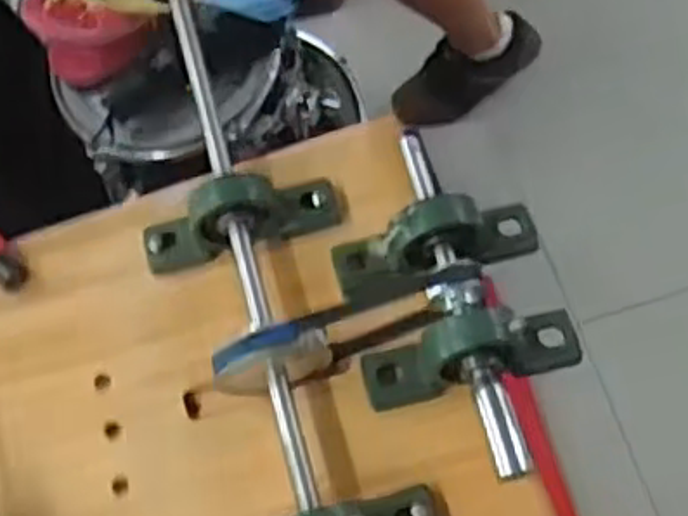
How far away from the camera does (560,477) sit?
1.415 meters

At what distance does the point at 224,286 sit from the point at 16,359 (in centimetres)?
13.4

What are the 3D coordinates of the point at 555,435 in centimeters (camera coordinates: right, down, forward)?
(29.5, 24.6, 143.5)

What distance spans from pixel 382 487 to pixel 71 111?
718 mm

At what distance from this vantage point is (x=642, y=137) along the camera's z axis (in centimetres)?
158.5

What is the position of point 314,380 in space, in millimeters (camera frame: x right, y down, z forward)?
(-17, 69, 582)

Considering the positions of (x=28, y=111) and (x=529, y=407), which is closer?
(x=28, y=111)

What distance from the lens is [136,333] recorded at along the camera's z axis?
0.621 meters

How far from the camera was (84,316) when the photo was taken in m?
0.632

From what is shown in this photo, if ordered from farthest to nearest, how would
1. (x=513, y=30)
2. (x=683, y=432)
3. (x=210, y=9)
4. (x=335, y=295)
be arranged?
(x=513, y=30) > (x=683, y=432) > (x=210, y=9) > (x=335, y=295)

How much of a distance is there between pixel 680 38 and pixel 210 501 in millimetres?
1372

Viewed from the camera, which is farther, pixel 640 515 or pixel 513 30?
pixel 513 30

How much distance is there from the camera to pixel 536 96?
1606 millimetres

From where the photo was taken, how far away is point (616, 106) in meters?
1.605

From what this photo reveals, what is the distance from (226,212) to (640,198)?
3.671ft

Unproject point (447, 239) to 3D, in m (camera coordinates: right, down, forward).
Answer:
(0.060, -0.011, 0.585)

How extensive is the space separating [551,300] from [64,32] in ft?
2.727

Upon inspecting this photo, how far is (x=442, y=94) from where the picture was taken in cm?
160.7

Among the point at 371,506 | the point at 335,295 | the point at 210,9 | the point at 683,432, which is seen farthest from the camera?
the point at 683,432

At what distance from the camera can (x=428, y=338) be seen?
0.556 metres

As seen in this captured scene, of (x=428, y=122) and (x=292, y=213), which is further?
(x=428, y=122)

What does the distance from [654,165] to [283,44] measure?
0.720m

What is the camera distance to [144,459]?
0.586m
